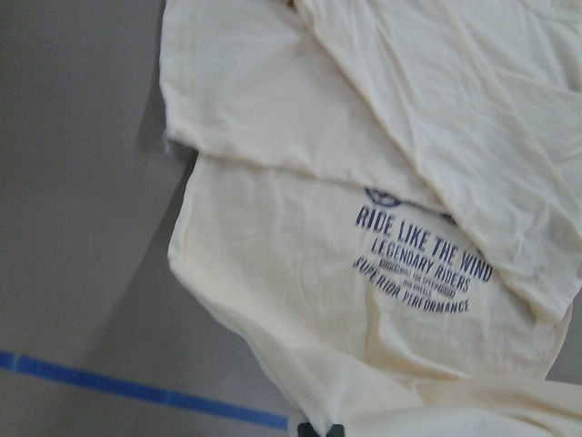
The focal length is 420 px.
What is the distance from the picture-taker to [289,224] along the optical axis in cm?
31.7

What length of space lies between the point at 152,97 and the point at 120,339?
16.3cm

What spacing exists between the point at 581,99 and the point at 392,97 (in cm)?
21.3

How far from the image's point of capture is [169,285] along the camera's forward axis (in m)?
0.29

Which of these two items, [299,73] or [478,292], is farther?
[478,292]

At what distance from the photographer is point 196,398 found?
0.31m

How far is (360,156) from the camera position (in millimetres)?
334

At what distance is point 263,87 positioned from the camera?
0.982 ft

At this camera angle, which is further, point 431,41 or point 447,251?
point 447,251

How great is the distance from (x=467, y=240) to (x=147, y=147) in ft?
0.93

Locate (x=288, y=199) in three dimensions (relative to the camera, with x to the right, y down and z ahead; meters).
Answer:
(-0.002, -0.016, 0.315)

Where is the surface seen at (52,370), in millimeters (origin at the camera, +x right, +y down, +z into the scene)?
(-155, 97, 274)

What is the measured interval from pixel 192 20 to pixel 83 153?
0.11 meters

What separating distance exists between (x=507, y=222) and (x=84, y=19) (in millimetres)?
378

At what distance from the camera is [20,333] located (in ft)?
0.87

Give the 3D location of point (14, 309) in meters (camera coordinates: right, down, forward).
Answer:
(-0.173, 0.056, 0.263)

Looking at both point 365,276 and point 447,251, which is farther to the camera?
point 447,251

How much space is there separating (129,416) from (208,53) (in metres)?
0.25

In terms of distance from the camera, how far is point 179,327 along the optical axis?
0.30 metres

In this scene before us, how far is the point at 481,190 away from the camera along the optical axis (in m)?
0.38

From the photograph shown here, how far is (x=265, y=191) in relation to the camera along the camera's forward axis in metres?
0.31

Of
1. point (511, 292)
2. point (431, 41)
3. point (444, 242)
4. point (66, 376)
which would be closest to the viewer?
point (66, 376)

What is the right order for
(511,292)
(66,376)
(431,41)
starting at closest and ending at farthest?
(66,376) < (431,41) < (511,292)
